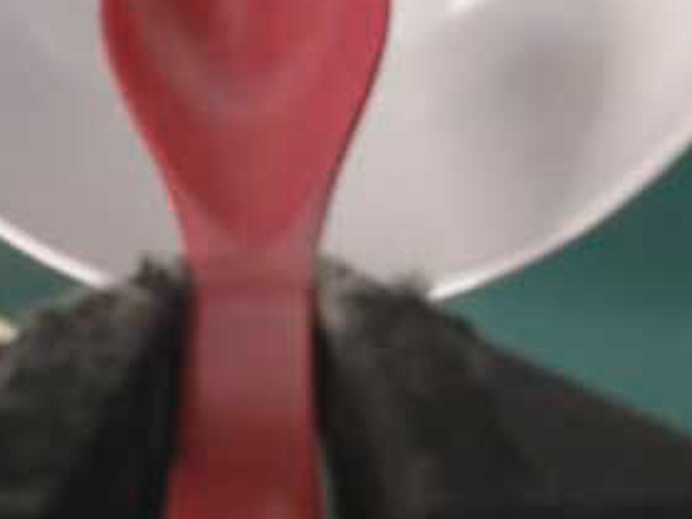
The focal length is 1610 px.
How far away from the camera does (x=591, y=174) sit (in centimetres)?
21.5

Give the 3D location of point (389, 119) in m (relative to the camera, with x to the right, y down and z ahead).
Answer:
(0.007, -0.022, 0.252)

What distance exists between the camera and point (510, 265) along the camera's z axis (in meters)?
0.213

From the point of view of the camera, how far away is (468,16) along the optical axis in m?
0.259

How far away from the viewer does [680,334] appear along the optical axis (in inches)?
10.84

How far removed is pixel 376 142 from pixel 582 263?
5.0cm

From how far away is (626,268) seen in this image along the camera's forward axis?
27.6 centimetres

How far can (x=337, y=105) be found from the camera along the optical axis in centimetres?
17.2

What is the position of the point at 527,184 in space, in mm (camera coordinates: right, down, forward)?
(25, -10, 223)

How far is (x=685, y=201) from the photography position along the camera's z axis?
0.894ft

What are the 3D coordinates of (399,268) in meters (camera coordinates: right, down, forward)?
(0.007, 0.001, 0.222)

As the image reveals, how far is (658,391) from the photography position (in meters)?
0.278

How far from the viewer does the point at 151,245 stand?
0.235 meters
